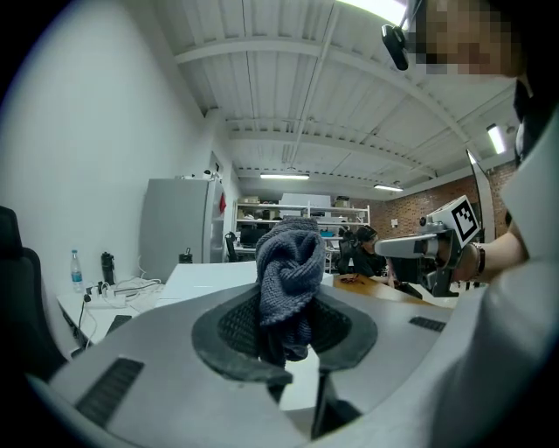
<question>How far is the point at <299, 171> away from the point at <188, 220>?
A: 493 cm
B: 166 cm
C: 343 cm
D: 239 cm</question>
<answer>C</answer>
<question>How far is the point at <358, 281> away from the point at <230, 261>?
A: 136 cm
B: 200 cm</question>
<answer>B</answer>
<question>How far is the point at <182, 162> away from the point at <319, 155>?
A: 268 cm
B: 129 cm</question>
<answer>A</answer>
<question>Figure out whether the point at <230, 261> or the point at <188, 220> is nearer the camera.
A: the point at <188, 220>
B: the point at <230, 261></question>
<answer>A</answer>
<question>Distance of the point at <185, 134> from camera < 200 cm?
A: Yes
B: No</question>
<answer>A</answer>
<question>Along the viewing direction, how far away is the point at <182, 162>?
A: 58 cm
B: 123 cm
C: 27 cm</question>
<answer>B</answer>
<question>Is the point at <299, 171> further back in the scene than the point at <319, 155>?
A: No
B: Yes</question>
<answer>B</answer>
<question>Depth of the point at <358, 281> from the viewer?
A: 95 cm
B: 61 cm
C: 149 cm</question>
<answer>A</answer>
